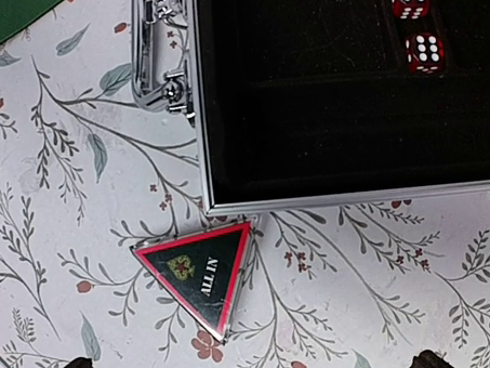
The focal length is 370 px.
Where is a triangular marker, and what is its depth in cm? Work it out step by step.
Location: (197, 266)
Edge pixels: (191, 235), (214, 336)
Apparent size = √((214 − 191)² + (336 − 235)²) = 104 px
Physical size ≈ 5.0 cm
Distance from the camera = focal length × physical size ÷ apparent size = 370 × 5.0 ÷ 104 = 17.8 cm
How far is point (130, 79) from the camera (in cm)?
18.5
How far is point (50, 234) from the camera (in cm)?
19.5
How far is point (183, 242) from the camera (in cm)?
17.2
